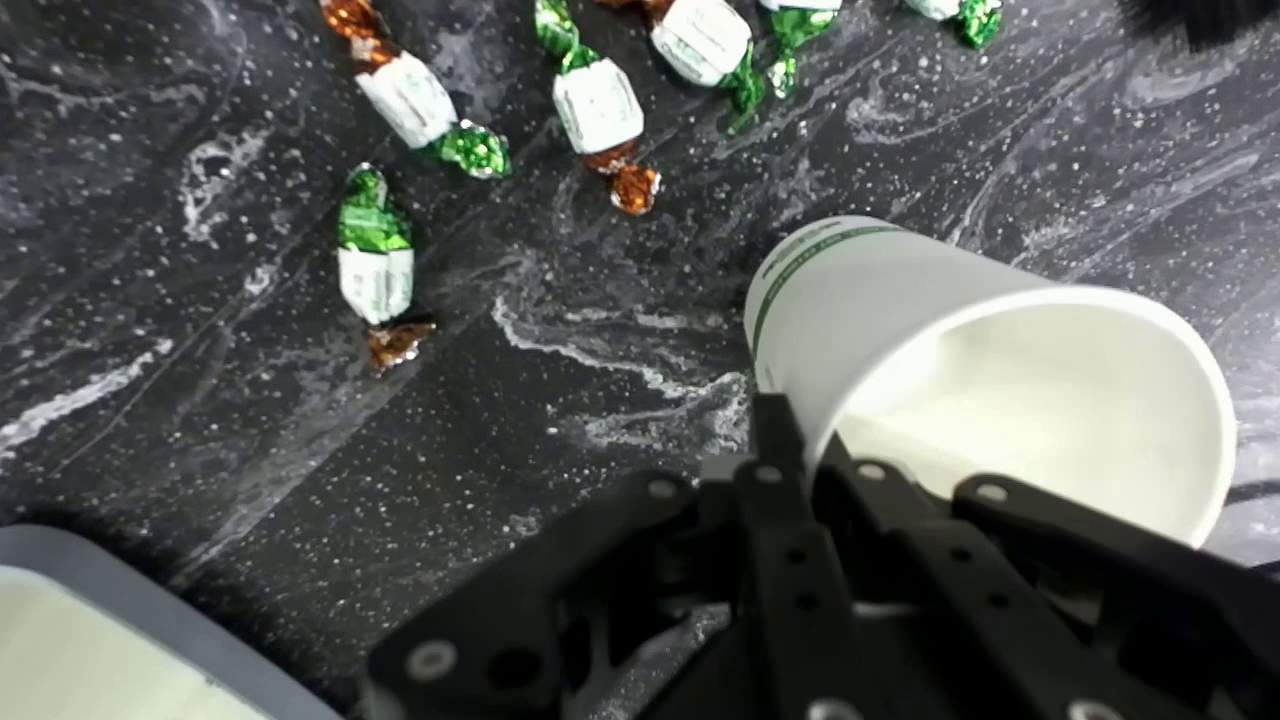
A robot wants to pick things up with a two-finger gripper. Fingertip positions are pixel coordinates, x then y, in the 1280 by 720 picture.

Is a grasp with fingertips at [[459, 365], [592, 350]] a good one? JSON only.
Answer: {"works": false, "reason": "misses"}

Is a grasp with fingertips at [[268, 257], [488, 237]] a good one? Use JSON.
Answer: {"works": true}

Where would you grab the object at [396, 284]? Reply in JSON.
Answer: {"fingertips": [[312, 280], [459, 271]]}

